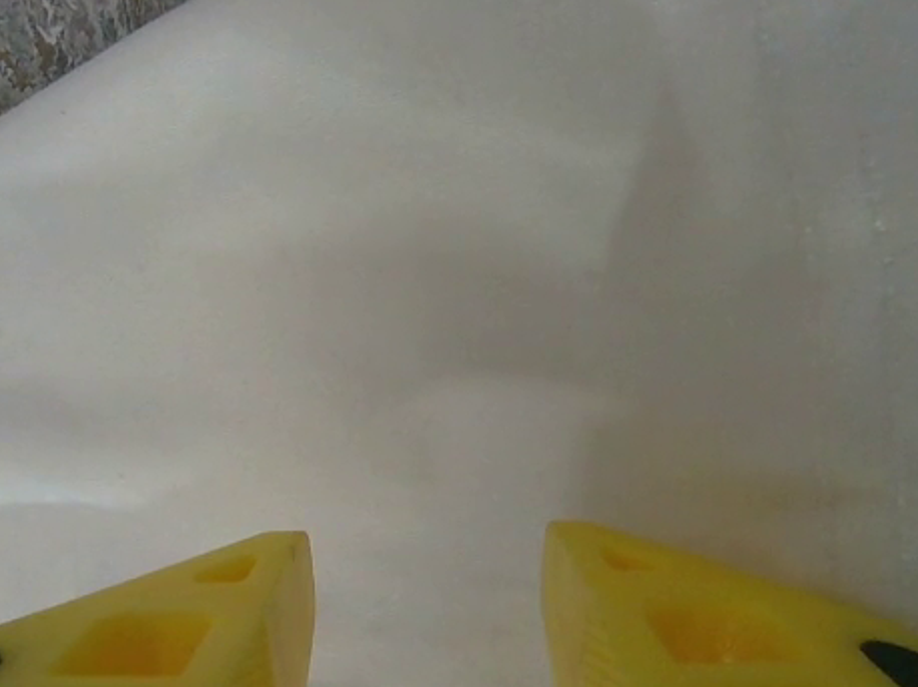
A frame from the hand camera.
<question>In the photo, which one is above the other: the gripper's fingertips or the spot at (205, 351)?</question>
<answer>In the photo, the spot at (205, 351) is above the gripper's fingertips.</answer>
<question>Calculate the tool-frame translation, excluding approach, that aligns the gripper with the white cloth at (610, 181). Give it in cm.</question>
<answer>You'd move 2.2 cm to the right and 4.1 cm up.</answer>
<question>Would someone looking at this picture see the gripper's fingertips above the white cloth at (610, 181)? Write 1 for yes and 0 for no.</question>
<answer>0.</answer>
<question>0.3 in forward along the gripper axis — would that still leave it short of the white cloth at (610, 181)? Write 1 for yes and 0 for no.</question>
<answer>1</answer>
